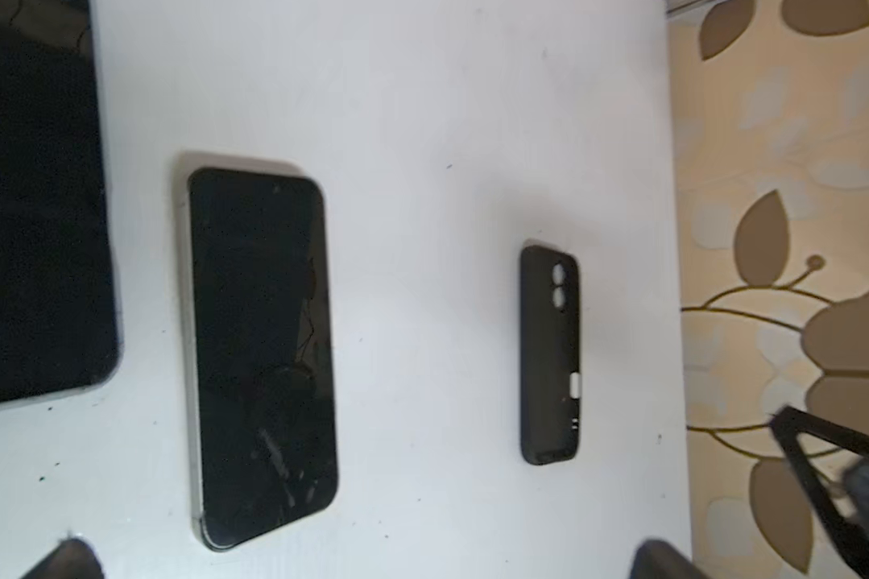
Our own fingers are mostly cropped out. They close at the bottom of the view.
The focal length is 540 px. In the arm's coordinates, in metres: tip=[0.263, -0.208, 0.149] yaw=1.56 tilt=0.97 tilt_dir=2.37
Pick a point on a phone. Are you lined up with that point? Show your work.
Phone: at (253, 213)
Going straight down, the gripper lands at: (80, 473)
Offset right in the image ≈ 0.058 m
Offset up in the image ≈ 0.097 m
Image right, in the arm's axes = (cos(yaw), sin(yaw)) = (cos(1.56), sin(1.56)) = (0.011, 1.000)
Image up, in the arm's axes = (-sin(yaw), cos(yaw)) = (-1.000, 0.011)
Move = offset right × image right + offset up × image up = 0.058 × (0.011, 1.000) + 0.097 × (-1.000, 0.011) = (-0.096, 0.059) m
Target = tip + move = (0.263, -0.208) + (-0.096, 0.059) = (0.167, -0.149) m
Length of the move = √((-0.096)² + 0.059²) = 0.113 m
Lined up (within 0.02 m)? 0.113 ≥ 0.02, so no
